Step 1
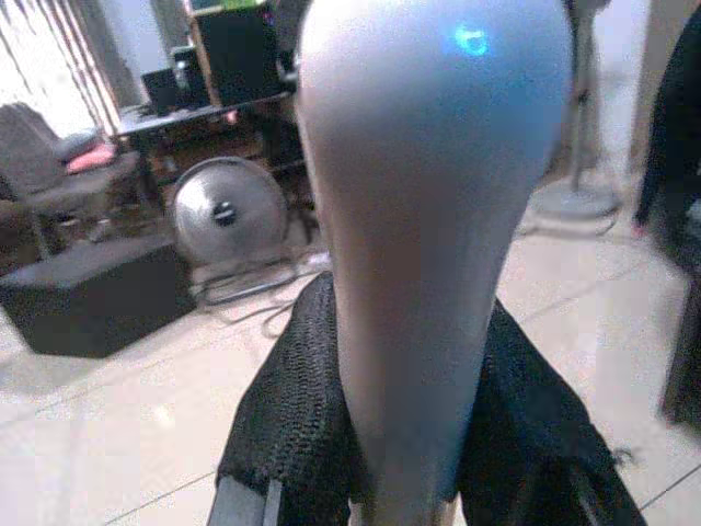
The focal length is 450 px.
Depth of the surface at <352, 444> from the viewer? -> 6.0 centimetres
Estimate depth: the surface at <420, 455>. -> 6.3 centimetres
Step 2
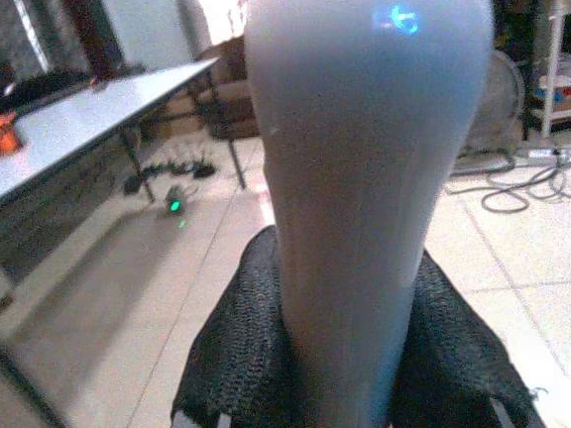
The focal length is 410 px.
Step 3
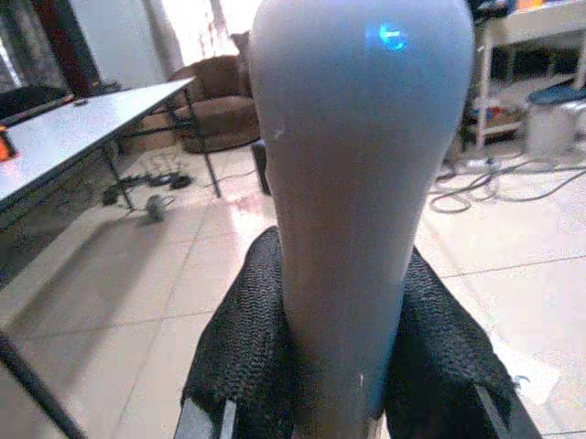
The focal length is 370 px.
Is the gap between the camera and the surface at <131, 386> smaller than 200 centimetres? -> yes
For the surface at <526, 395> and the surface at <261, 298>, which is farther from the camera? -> the surface at <526, 395>
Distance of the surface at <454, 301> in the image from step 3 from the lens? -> 7.6 centimetres
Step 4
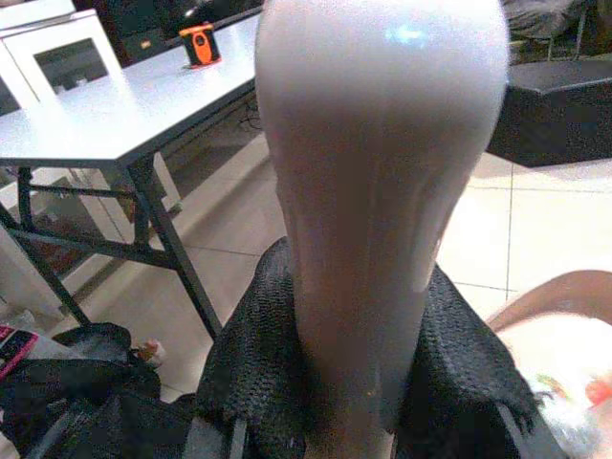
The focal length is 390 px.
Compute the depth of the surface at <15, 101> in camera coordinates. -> 120.6 centimetres
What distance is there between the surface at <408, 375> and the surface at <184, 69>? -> 102.5 centimetres
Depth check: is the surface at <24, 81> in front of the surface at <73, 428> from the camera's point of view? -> no
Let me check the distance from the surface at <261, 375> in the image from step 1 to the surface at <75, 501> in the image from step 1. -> 119.0 centimetres
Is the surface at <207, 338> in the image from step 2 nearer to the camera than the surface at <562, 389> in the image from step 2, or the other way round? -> the surface at <207, 338> in the image from step 2
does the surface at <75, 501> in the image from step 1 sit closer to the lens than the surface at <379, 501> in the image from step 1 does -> no
